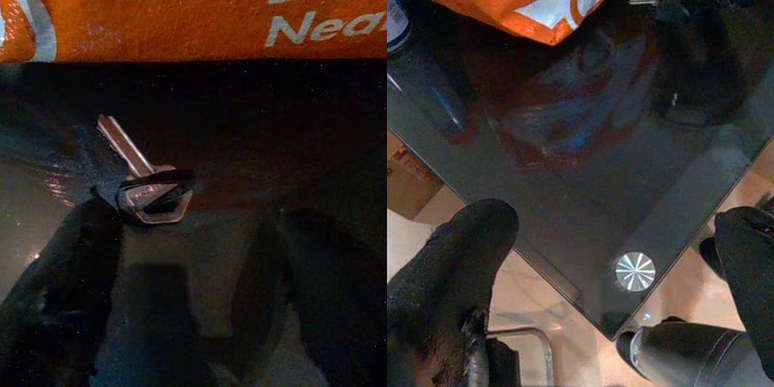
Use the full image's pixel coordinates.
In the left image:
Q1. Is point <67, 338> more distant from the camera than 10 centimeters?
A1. No

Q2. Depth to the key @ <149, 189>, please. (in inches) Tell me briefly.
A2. From the viewpoint of this photo, the key @ <149, 189> is 4.3 inches away.

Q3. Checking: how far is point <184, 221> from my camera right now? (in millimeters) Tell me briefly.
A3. Measured from the camera, point <184, 221> is 114 millimeters away.

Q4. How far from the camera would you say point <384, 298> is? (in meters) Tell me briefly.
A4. Looking through the camera, point <384, 298> is about 0.064 meters away.

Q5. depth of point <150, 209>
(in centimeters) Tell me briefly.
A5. Point <150, 209> appears at a camera distance of 11.0 centimeters.

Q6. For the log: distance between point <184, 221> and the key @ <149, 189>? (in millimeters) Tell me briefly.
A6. The straight-line distance between point <184, 221> and the key @ <149, 189> is 17 millimeters.

